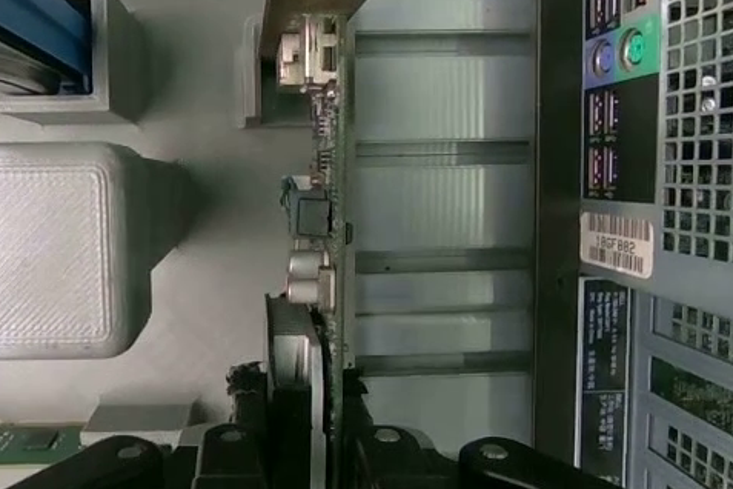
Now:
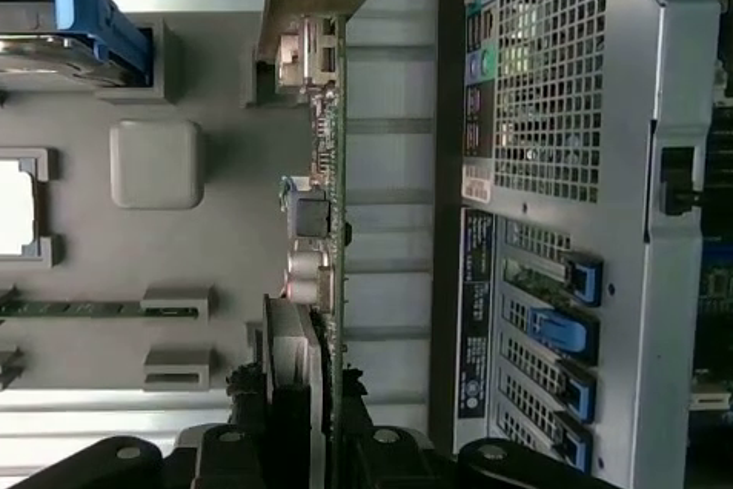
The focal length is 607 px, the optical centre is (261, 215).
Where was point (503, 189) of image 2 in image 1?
[687, 260]
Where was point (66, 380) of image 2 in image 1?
out of view
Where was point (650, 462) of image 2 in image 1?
out of view
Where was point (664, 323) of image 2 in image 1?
out of view
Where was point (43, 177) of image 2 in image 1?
out of view
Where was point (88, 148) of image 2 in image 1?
hidden
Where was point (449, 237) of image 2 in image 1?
[560, 322]
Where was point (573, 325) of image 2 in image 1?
out of view
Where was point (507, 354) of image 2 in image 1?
out of view
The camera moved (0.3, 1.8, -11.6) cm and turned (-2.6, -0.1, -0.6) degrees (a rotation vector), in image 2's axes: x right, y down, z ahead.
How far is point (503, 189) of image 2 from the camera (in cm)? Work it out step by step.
Same point in image 1: (687, 260)
Lens distortion: small
With the camera's turn undone = (687, 260) rotated by (2.6, 0.1, 0.6) degrees = (687, 237)
Parallax in x = 687 - 503 = 184 px
Pixels from centre = 687 - 261 = 426 px
Depth = (focal length * move right - pixels from centre * move ahead) / parallax = (607 * 0.3 - 426 * (-11.6)) / 184 = (182.1 - (-4941.6)) / 184 = 5123.7 / 184 = 27.8 cm
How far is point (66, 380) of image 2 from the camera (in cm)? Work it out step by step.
Same point in image 1: out of view, so can't triangulate
Estimated depth: about 34.5 cm
